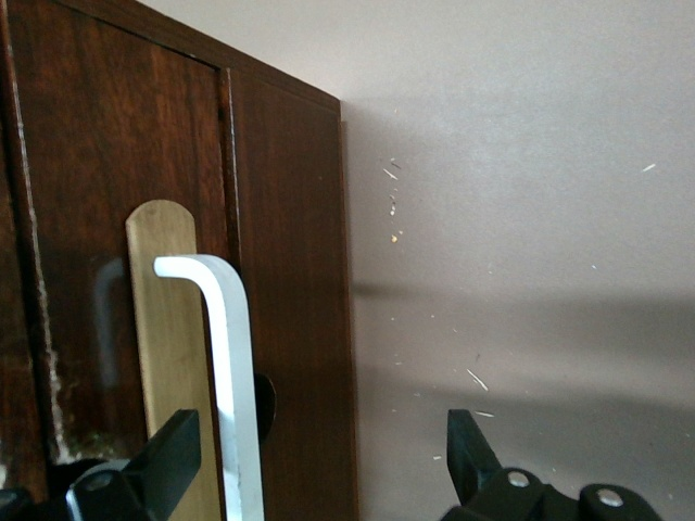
### please estimate depth for pixel 613,377
A: 9.0in
B: 39.0in
C: 18.8in
A

### Guess how far the handle at 234,370 is from the lens.
A: 12.5in
B: 2.6in
C: 5.7in
C

### Depth check: is pixel 545,361 in front of pixel 62,426 from the camera's point of view?
A: No
B: Yes
A

### pixel 606,316 vs pixel 460,455, which is further away
A: pixel 606,316
B: pixel 460,455
A

### Would you say pixel 523,296 lies more than 6in from where the camera is?
A: No
B: Yes
B

### distance camera pixel 117,282
A: 5.4in
B: 3.0in
A

### how far the handle at 234,370 from pixel 117,282
A: 1.9in
B: 6.8in
C: 3.6in
A

